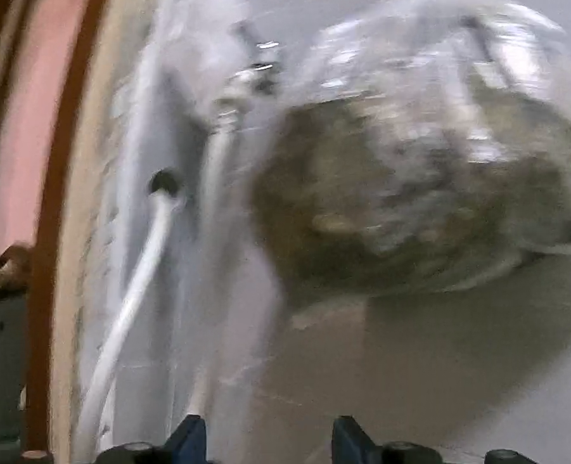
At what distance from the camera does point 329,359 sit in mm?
451

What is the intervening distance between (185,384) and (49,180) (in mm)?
328

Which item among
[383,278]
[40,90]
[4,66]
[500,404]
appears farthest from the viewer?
[4,66]

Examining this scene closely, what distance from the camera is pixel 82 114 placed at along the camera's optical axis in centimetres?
53.6

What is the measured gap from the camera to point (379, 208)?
28.2 centimetres

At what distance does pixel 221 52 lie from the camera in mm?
475

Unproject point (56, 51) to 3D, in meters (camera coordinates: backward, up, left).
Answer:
(-1.107, 0.516, 0.606)

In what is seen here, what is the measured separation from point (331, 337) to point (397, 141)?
23.9cm

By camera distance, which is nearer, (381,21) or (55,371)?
(381,21)

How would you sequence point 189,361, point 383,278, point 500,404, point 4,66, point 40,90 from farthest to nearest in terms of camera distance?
1. point 4,66
2. point 40,90
3. point 189,361
4. point 500,404
5. point 383,278

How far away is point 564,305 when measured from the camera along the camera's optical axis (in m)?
0.326

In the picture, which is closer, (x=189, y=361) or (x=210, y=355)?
(x=210, y=355)

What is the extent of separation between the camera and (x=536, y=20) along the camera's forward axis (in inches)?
10.92

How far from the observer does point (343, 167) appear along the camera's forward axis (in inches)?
11.20

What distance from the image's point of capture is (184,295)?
596mm

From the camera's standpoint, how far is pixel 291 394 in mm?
472

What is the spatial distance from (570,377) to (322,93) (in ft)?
0.931

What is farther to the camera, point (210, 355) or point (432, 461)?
point (210, 355)

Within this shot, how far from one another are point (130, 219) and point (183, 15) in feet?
0.864

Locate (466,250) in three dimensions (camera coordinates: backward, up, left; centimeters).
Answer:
(-27.7, -0.9, -11.2)

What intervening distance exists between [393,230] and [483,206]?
0.187 ft

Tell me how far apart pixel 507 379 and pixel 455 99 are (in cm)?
22.8

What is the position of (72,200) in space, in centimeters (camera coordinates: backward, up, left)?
(-52.2, 4.5, 25.3)
